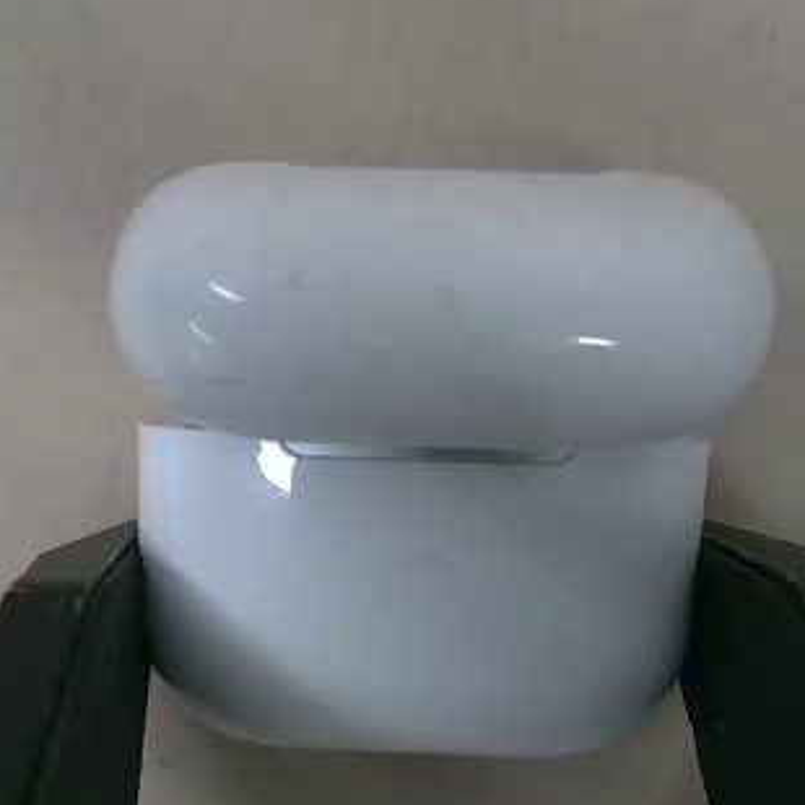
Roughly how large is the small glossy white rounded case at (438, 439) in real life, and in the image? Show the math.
Physical size ≈ 4.5 cm
Opposite edges: (432, 747), (445, 171)
Size in pixels = sqrt((445 - 432)^2 + (747 - 171)^2) = 576 px
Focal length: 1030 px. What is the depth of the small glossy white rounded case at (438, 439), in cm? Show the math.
Depth = focal length * physical size / size in pixels = 1030 * 4.5 / 576 = 8.0 cm
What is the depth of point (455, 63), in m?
0.091
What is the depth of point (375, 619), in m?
0.082
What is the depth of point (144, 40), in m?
0.093
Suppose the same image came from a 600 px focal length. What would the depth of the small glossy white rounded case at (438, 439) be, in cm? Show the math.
Depth = focal length * physical size / size in pixels = 600 * 4.5 / 576 = 4.7 cm
